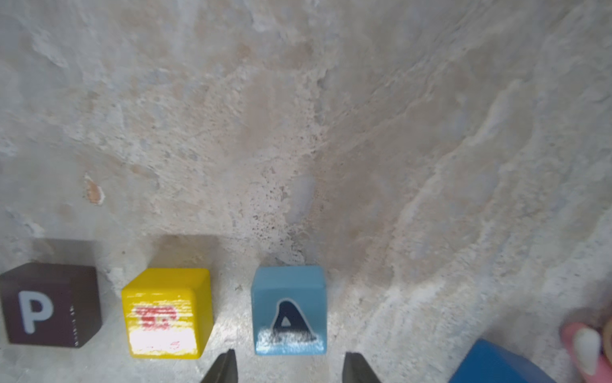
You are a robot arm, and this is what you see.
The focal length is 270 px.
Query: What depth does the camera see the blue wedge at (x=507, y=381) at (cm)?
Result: 10.9cm
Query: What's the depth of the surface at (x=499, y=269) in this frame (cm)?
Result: 12.4cm
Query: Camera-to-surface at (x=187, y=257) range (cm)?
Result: 11.7cm
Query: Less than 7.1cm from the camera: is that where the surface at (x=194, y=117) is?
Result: no
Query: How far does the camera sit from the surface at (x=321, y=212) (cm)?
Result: 11.7cm
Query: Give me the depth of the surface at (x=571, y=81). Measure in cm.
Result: 11.5cm
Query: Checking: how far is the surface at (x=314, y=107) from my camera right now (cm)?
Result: 11.1cm
